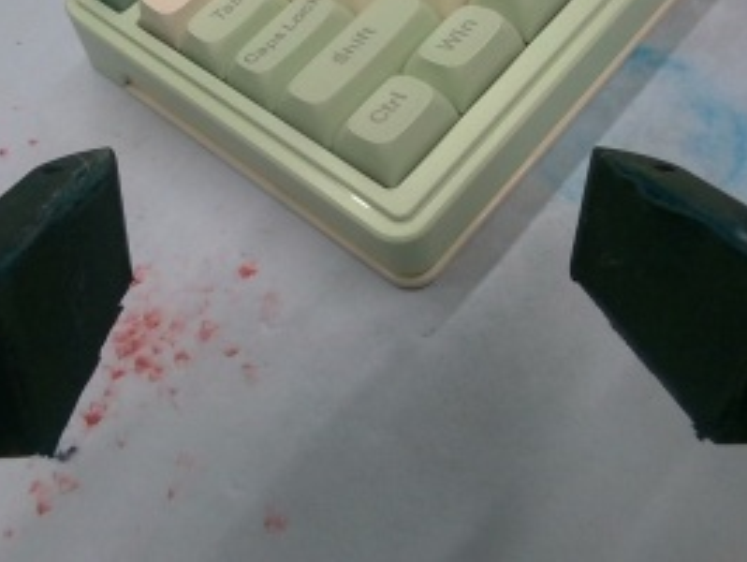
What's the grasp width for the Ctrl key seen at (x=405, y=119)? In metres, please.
0.023 metres
